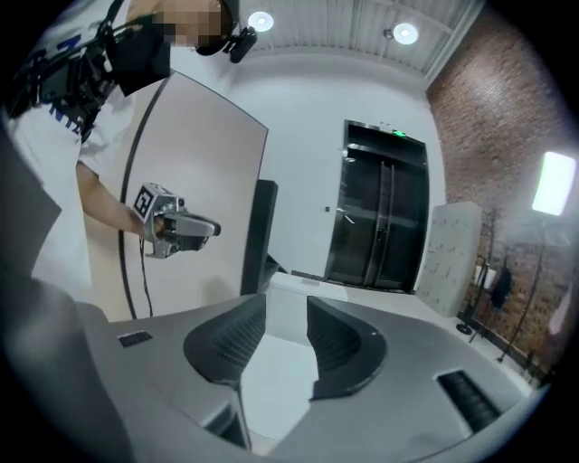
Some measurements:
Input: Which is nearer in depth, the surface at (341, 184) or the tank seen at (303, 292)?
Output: The tank seen at (303, 292).
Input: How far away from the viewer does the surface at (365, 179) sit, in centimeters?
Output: 233.0 cm.
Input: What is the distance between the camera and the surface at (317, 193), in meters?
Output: 2.384 m.
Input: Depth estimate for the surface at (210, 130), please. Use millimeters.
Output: 714 mm.
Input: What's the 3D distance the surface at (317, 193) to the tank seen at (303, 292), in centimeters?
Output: 211.1 cm.
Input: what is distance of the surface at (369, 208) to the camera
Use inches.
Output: 92.1 in.
